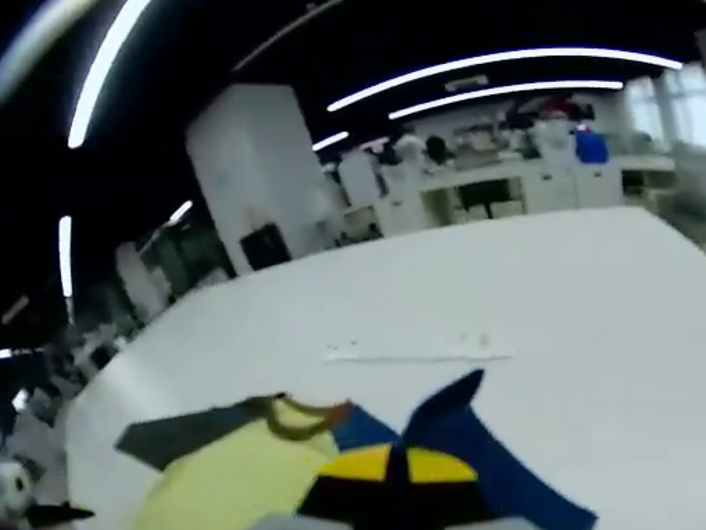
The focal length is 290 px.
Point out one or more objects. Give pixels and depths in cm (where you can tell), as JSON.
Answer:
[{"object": "blue sleeve", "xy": [490, 459]}, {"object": "white table", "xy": [601, 300], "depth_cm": 29.3}]

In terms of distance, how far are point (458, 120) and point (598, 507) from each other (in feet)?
22.154

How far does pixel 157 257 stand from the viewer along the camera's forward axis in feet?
15.572

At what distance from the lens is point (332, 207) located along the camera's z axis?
8.658ft

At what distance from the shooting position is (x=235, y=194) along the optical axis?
9.256ft

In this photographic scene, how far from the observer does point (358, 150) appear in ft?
7.693

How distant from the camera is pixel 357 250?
0.987 m

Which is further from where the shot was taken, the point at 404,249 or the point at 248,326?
the point at 404,249

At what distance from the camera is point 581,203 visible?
159.9 cm

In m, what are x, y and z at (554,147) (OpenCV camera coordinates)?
(1.462, -0.970, 1.702)

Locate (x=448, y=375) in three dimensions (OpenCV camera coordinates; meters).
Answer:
(0.107, 0.124, 0.299)

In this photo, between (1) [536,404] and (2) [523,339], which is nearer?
(1) [536,404]

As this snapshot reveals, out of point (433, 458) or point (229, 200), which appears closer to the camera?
point (433, 458)

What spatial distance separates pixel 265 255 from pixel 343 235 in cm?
86.8

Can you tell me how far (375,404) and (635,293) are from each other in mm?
401

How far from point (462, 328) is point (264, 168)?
2766mm

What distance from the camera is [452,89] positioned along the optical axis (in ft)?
16.812

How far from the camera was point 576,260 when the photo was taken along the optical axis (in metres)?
0.415
